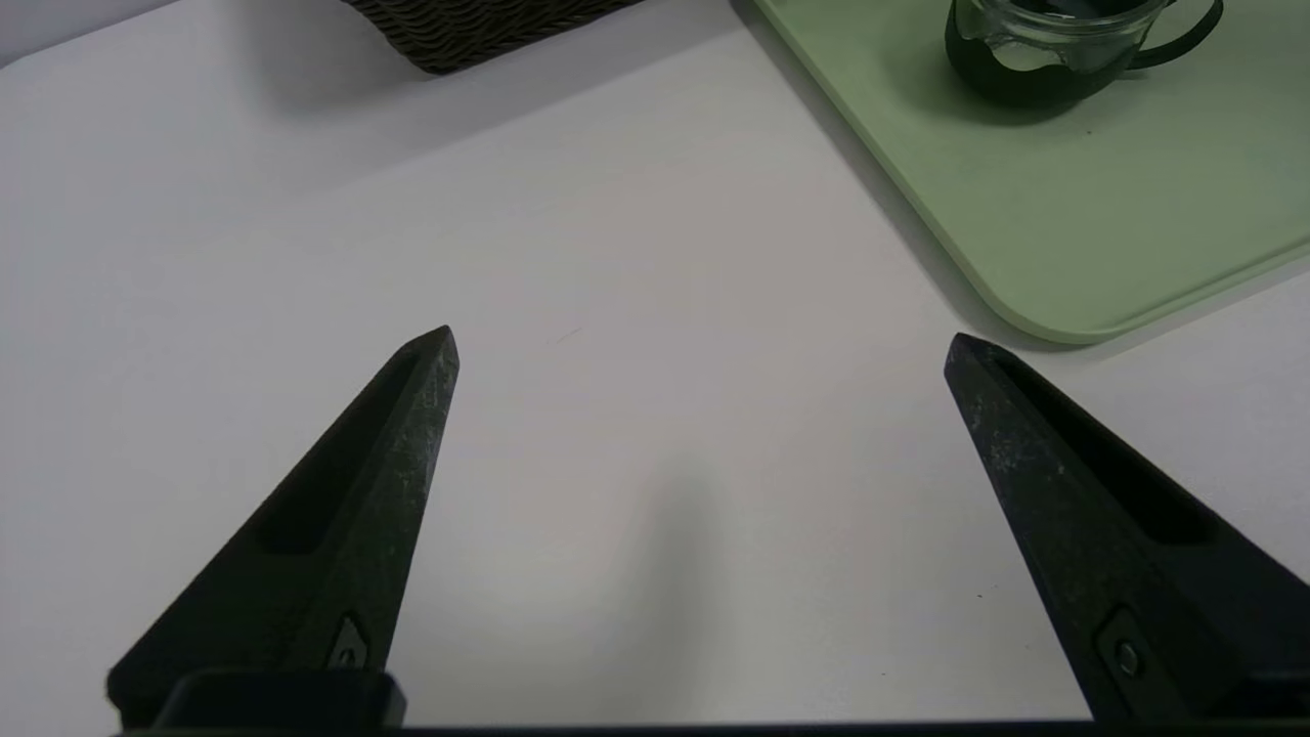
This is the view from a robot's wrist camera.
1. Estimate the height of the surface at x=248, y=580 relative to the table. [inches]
6.3 in
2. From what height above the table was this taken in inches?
8.9 in
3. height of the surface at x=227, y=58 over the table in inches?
0.0 in
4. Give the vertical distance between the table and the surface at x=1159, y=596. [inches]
5.7 in
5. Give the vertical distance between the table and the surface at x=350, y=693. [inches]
6.5 in
